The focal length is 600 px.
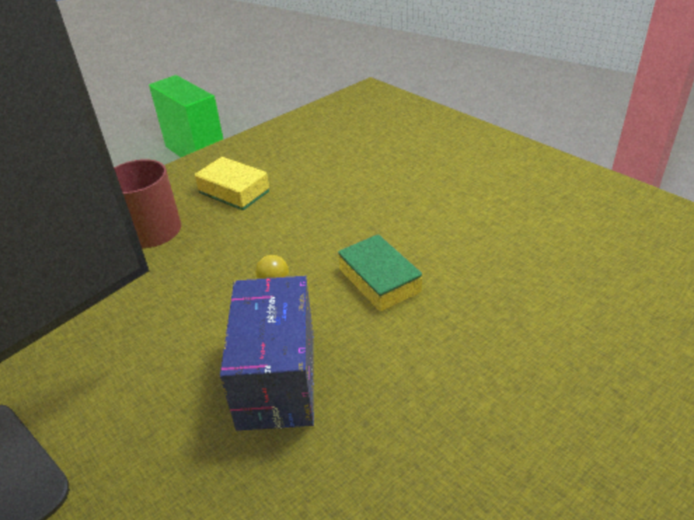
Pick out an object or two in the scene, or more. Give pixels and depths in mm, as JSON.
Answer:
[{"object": "box", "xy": [269, 355], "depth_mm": 576}, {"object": "ball", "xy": [271, 268], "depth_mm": 755}, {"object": "sponge", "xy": [380, 272], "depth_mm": 747}, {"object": "mug", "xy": [150, 201], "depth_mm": 821}]

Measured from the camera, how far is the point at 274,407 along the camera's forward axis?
0.594m

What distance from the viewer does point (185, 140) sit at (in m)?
2.423

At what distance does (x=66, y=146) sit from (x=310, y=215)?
17.35 inches

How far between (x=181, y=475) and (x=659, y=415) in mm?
476

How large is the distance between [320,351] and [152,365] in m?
0.196

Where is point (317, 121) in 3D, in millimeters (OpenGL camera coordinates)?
(-57, 266, -1140)

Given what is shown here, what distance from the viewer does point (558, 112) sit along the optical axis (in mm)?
2682

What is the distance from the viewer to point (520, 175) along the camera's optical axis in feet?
3.133

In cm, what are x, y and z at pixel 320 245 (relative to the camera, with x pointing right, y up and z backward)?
(-3.8, 2.0, -84.5)

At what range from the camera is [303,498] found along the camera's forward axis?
559 millimetres

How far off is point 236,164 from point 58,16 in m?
0.505

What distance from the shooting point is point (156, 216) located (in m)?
0.838

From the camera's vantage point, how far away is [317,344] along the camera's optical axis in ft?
2.310

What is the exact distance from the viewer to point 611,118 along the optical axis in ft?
8.579
